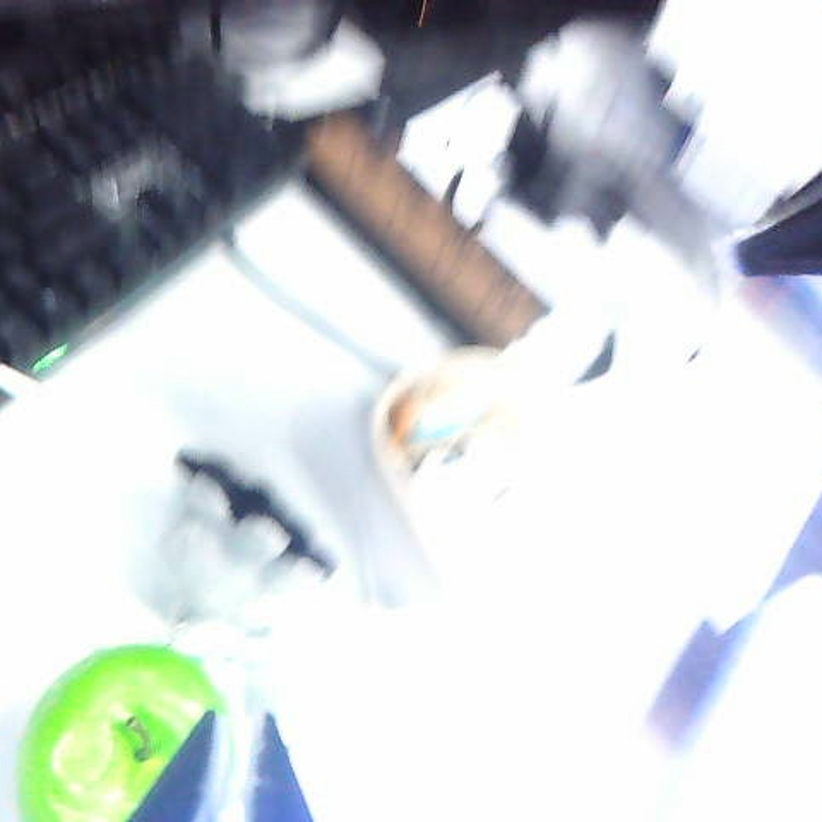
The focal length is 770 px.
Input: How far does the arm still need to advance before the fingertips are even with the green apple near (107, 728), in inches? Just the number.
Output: 4.4
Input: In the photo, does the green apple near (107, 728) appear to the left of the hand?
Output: Yes
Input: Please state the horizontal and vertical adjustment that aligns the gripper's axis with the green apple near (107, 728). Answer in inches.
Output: left 2.4 / down 5.5
